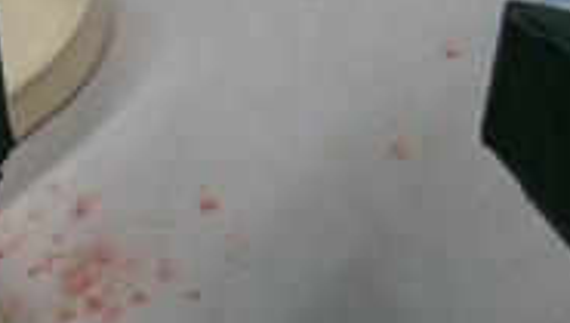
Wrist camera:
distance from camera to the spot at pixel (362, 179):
16 cm
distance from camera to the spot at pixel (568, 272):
14 cm
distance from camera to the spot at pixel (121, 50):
19 cm
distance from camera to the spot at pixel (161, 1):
19 cm
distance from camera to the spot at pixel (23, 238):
16 cm
